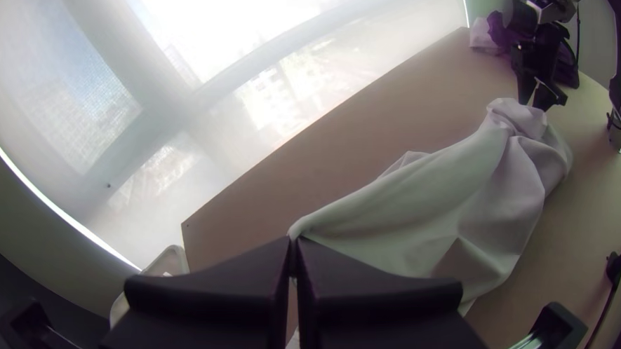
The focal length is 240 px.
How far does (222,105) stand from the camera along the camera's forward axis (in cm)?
61.2

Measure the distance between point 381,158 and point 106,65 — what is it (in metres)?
0.689

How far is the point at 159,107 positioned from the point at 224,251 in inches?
16.10

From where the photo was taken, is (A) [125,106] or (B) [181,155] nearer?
(A) [125,106]

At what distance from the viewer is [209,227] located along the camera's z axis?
51.9 centimetres

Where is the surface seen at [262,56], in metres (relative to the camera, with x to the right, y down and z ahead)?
(-0.126, -0.322, 0.593)

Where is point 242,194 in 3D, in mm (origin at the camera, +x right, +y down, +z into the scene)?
(-158, 46, 546)

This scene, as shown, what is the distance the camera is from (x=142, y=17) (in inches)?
15.23

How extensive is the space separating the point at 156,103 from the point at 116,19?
26.7 cm

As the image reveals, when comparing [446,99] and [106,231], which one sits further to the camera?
[106,231]

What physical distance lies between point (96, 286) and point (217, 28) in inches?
44.54

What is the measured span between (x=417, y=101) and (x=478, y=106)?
0.152m

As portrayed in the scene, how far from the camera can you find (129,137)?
51.9cm

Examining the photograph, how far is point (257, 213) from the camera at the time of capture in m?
0.488

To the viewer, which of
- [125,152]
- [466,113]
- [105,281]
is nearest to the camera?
[466,113]

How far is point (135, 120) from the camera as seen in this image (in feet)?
1.668

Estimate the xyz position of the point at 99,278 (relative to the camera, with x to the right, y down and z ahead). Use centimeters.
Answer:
(-87.5, 43.9, 65.4)

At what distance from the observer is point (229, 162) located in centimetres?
71.1

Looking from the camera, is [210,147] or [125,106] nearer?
[125,106]

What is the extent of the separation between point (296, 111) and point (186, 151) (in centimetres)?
35.1

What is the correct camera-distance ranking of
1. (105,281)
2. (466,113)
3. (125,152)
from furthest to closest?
(105,281), (125,152), (466,113)

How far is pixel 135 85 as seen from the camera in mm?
466

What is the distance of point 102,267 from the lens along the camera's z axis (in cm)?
64.2
